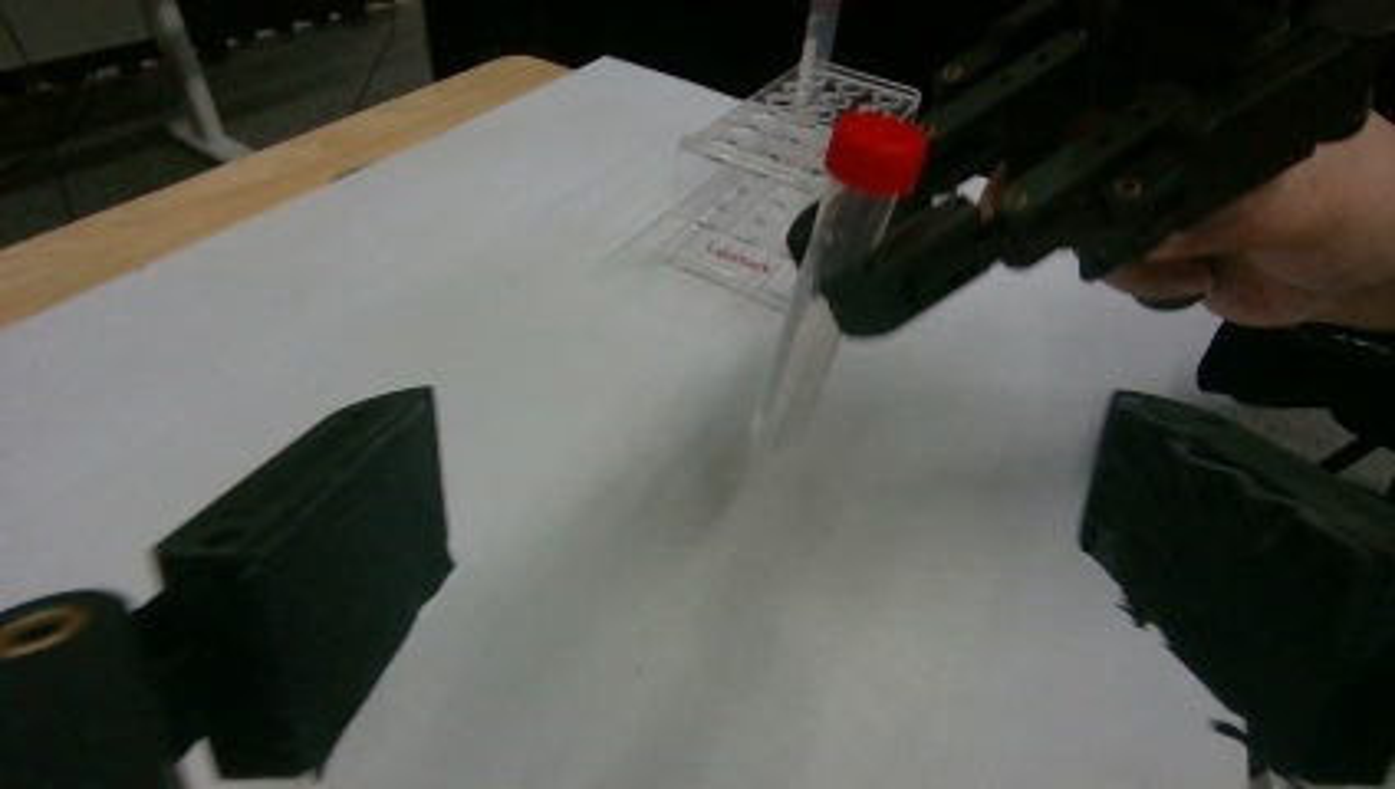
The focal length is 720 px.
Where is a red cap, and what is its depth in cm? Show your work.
Pixel: (880, 143)
Edge pixels: (834, 139), (918, 167)
Span in pixels = √((918 − 834)² + (167 − 139)²) = 89 px
Actual span ≈ 1.9 cm
Distance = focal length × actual span / span in pixels = 720 × 1.9 / 89 = 15.4 cm
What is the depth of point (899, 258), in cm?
16.5
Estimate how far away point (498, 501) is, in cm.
27.2
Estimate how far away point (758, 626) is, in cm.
24.6
